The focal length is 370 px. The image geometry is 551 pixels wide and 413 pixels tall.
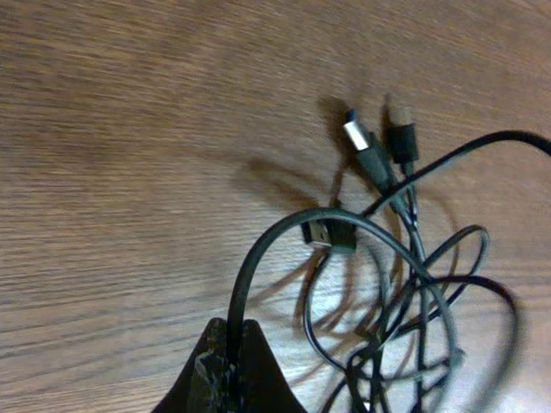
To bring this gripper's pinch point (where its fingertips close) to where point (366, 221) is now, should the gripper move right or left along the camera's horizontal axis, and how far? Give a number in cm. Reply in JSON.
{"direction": "right", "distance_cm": 4.6}

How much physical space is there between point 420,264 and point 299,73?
111 millimetres

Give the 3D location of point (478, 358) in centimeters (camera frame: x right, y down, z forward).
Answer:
(13.3, 10.0, 25.6)

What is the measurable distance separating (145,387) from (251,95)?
12.1 cm

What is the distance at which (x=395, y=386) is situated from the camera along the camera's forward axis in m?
0.221

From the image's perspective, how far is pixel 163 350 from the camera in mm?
144

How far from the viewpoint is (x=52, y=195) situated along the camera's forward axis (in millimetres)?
111

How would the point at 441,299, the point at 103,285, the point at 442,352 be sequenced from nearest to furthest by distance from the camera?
the point at 103,285, the point at 441,299, the point at 442,352

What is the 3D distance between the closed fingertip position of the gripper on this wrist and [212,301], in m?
0.056

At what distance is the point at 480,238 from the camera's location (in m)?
0.221

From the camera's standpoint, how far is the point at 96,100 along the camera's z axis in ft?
0.361

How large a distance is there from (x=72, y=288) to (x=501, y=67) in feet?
0.708

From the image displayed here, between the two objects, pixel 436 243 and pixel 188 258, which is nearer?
pixel 188 258

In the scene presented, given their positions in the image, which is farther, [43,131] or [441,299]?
[441,299]

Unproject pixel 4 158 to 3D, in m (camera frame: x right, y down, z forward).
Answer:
(-0.080, -0.014, 0.102)

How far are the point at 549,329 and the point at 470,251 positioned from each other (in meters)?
0.133

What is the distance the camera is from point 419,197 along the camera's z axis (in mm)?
189

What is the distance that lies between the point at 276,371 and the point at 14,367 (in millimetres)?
106

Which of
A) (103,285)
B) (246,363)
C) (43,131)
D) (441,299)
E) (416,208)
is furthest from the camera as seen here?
(441,299)

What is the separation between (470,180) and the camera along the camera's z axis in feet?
0.666

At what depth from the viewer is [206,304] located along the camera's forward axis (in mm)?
148

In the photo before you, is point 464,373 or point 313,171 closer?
point 313,171

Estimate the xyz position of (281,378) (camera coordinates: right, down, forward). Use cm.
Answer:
(0.1, 3.0, 6.6)

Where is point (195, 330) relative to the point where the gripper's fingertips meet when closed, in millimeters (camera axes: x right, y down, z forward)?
(-23, 17, 54)

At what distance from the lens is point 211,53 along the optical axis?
0.404 feet

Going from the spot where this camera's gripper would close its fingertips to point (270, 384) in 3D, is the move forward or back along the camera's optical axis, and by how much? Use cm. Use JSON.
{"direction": "back", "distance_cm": 3.2}

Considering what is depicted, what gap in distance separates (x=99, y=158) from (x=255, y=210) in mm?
61
